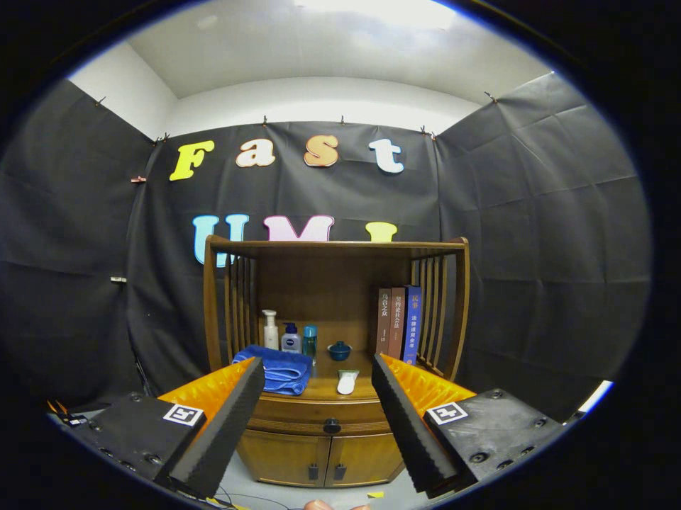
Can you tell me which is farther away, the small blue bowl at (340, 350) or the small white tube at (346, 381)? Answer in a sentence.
Between the small blue bowl at (340, 350) and the small white tube at (346, 381), the one lying at greater depth is the small blue bowl.
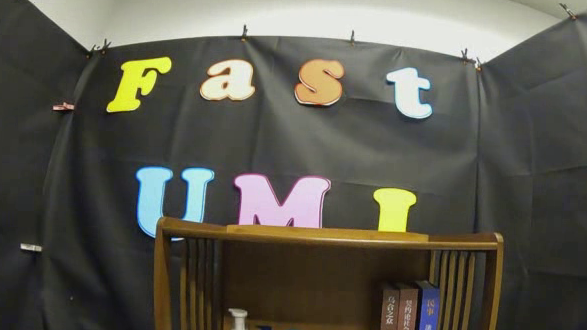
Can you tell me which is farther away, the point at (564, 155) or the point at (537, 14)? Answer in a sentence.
Between the point at (564, 155) and the point at (537, 14), the one lying at greater depth is the point at (537, 14).
